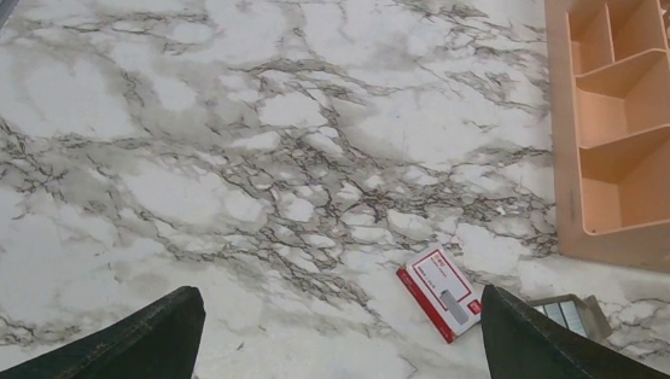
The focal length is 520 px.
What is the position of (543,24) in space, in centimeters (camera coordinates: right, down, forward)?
(22.5, -17.6, 56.2)

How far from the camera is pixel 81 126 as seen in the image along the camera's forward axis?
1.456 ft

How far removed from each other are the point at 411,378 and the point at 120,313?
0.212 m

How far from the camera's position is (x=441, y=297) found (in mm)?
382

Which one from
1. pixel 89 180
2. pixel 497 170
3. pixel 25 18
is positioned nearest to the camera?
pixel 89 180

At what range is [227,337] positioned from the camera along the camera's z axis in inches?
14.52

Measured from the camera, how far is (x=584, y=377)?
0.256 feet

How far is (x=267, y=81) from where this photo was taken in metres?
0.485

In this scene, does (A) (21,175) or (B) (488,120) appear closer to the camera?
(A) (21,175)

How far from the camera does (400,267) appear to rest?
40.7 cm

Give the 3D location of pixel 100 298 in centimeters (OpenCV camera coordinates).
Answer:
(-16.6, 7.8, 37.5)

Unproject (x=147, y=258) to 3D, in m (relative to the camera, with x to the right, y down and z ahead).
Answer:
(-0.138, 0.052, 0.392)

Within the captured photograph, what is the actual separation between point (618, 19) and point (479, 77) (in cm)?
14.2

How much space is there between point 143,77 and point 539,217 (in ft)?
1.200

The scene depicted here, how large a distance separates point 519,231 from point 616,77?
17.0 cm

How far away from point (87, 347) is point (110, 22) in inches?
18.50

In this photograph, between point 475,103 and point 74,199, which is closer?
point 74,199

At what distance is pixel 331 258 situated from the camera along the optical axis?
0.405 metres

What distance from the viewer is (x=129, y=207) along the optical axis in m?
0.412

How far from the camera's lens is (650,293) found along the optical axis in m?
0.416

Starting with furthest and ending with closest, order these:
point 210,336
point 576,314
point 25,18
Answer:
point 25,18, point 576,314, point 210,336

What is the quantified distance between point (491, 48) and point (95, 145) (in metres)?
0.382

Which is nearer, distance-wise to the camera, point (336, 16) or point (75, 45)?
point (75, 45)
